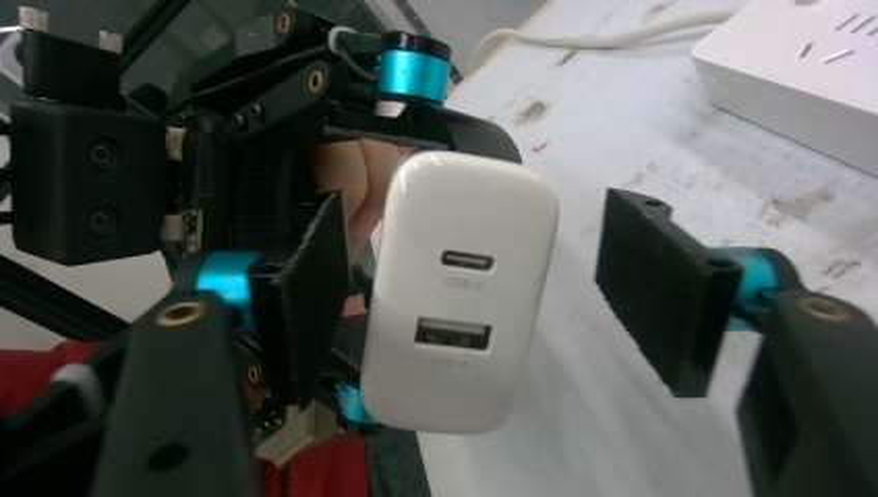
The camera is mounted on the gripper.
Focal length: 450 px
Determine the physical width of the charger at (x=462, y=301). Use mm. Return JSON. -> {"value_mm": 26}
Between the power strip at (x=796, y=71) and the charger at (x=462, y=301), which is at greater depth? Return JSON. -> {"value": "power strip"}
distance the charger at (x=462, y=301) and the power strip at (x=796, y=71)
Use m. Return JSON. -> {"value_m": 0.17}
